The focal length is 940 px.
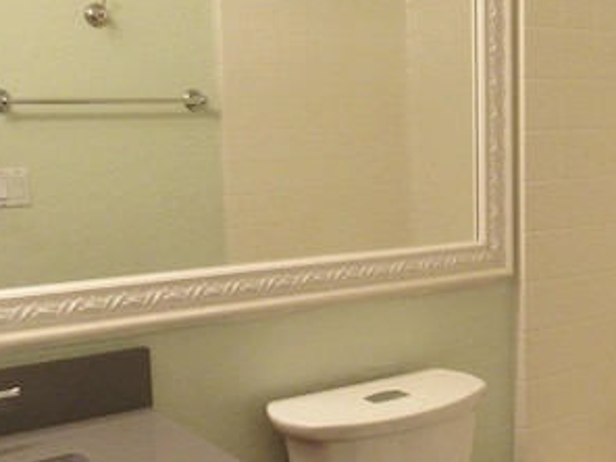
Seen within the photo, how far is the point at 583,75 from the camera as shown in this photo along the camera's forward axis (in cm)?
204

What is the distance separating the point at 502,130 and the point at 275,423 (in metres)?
0.77

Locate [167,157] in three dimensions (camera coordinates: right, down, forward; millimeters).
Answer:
(-241, -129, 1708)

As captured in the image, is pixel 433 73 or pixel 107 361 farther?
pixel 433 73

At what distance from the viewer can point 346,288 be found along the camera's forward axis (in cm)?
181

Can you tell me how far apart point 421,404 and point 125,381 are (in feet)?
1.65

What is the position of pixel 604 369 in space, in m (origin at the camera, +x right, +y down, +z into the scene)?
(0.69, 0.32, 2.13)

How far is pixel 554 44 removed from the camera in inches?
78.4

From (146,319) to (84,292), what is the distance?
113mm

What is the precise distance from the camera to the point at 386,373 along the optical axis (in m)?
1.88

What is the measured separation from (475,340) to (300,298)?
0.44 m

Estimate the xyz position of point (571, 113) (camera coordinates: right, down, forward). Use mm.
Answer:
(579, -260, 2029)

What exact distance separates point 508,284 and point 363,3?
0.67 m

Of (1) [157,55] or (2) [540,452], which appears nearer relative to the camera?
(1) [157,55]

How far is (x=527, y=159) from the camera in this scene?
1.98 metres

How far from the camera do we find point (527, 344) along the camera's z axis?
201cm

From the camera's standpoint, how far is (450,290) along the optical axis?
1.94 meters

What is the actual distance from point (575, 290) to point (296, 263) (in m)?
0.70

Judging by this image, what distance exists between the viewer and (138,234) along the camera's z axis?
1654mm

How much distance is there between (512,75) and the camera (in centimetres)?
196
